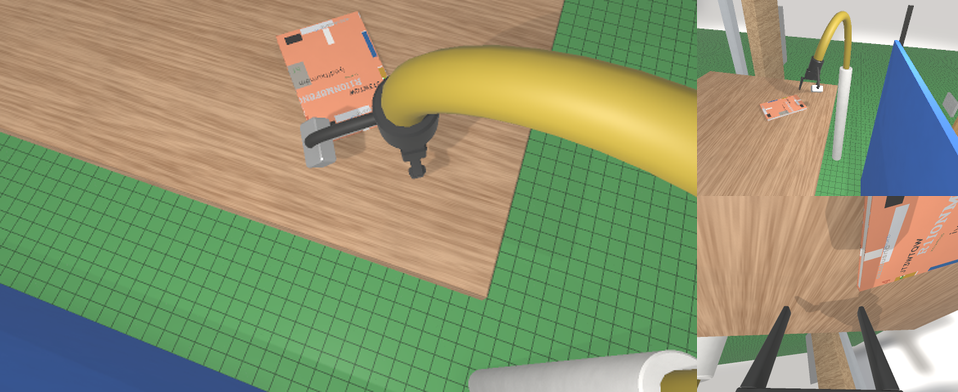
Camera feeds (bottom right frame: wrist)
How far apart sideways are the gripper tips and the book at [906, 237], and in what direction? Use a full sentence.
The horizontal offset in the image from the tool tip to the book at [906, 237] is 81 millimetres to the right.
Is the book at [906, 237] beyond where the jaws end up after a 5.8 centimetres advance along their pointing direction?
no
